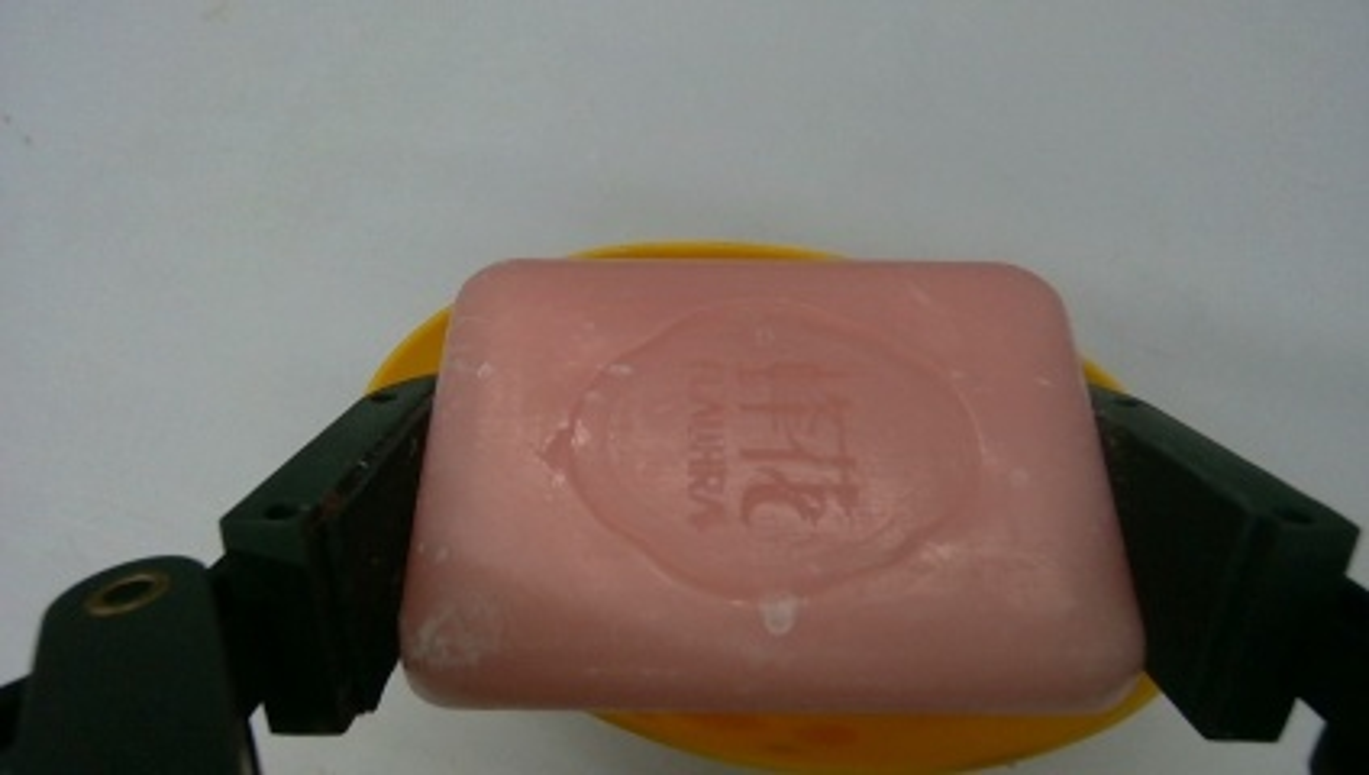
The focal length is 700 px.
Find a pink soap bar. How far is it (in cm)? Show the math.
Pixel: (766, 502)
Opposite edges: (424, 487), (1105, 487)
Apparent span = 1105 - 424 = 681 px
Real span: about 7.3 cm
Distance = focal length * real span / apparent span = 700 * 7.3 / 681 = 7.5 cm
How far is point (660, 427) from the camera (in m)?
0.07
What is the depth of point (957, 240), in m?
0.18
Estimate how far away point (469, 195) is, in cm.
19.7
